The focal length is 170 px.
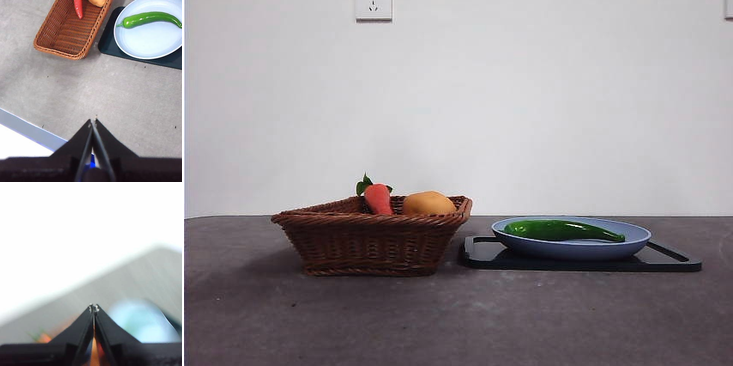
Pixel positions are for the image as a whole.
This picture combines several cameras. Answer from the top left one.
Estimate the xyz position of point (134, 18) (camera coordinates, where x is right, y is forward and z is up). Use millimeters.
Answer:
(118, 466, 197)

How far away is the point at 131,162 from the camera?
0.06m

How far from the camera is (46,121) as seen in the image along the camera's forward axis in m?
0.50

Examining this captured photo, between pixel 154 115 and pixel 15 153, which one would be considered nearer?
pixel 154 115

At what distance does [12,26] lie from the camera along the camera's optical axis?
0.70 metres

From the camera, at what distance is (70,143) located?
0.299 feet

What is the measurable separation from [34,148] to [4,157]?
10.2cm

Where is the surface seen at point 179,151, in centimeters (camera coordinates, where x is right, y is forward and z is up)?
(18.6, 36.2, -12.8)

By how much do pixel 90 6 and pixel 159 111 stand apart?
1.331ft

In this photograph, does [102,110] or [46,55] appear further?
[46,55]

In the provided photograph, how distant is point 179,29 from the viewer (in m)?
0.44

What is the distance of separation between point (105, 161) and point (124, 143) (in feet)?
1.13

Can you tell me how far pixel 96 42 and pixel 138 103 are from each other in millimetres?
231

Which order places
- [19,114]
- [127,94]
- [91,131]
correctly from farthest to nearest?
[19,114] > [127,94] > [91,131]

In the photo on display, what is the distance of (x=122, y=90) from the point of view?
44.9 centimetres

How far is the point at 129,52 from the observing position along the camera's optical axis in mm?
465

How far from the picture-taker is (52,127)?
1.595 ft

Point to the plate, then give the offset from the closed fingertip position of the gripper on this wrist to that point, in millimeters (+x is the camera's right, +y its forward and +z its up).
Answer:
[150,43], offset (158, 336, 157)
